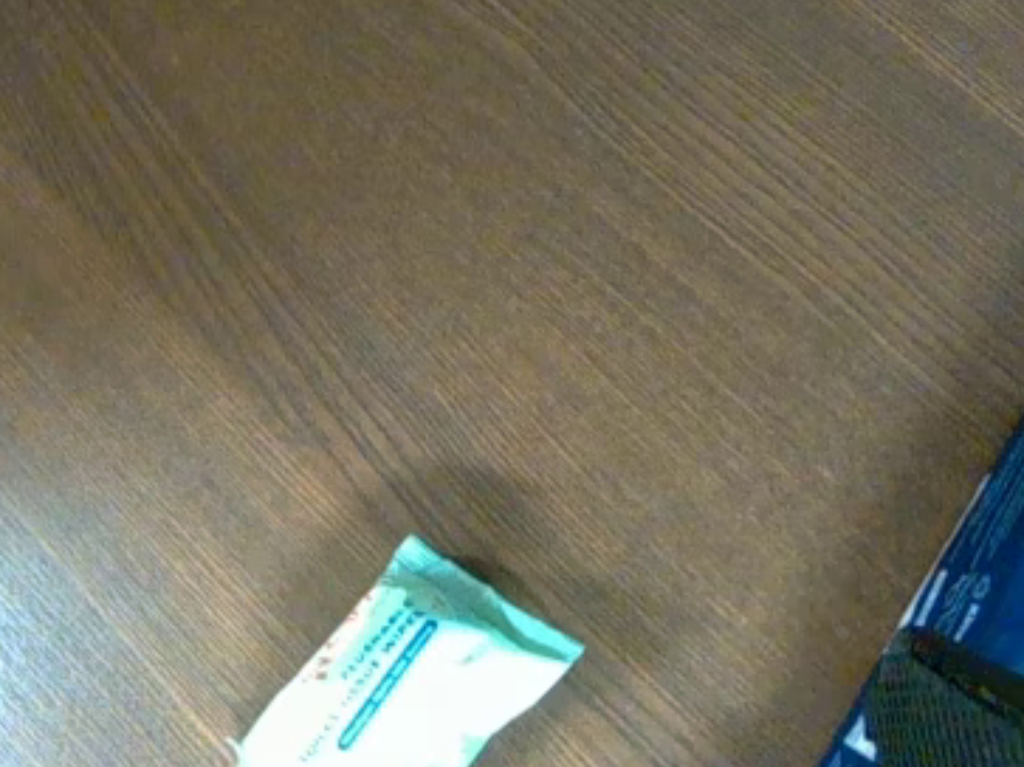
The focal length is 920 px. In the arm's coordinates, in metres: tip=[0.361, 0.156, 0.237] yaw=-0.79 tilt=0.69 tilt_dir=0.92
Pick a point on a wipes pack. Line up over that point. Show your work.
Wipes pack: pixel (435, 664)
Where the gripper would land: (493, 609)
Gap right in the image ~ -0.018 m
Gap up in the image ~ -0.017 m
Image right, in the arm's axes = (cos(yaw), sin(yaw)) = (cos(-0.79), sin(-0.79)) = (0.704, -0.710)
Image up, in the arm's axes = (-sin(yaw), cos(yaw)) = (0.710, 0.704)
Move = gap right * image right + gap up * image up = -0.018 * (0.704, -0.710) + (-0.017) * (0.710, 0.704) = (-0.025, 0.001) m
Goal = tip + move = (0.361, 0.156) + (-0.025, 0.001) = (0.336, 0.157) m
Length of the move = sqrt((-0.025)**2 + 0.001**2) = 0.025 m
Lined up before the move (within 0.02 m)? 0.025 >= 0.02, so no
